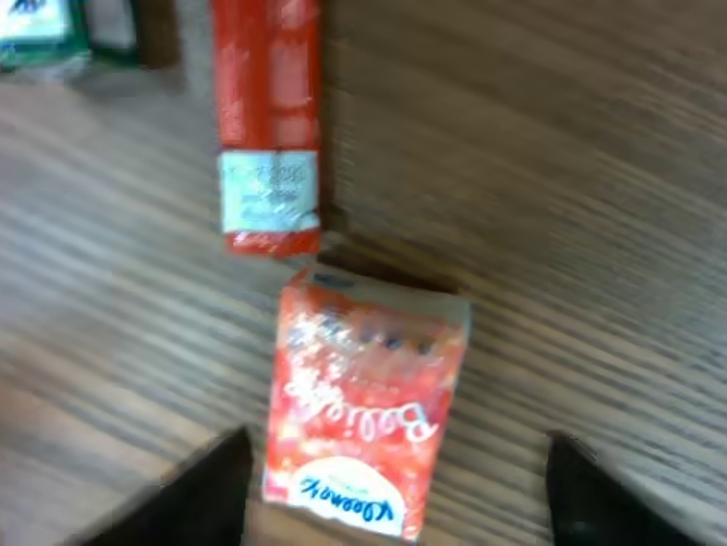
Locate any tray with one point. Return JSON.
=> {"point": null}
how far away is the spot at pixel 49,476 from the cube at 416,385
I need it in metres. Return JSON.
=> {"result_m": null}
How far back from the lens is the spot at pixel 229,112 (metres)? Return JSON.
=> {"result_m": 0.140}
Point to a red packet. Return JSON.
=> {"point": [365, 401]}
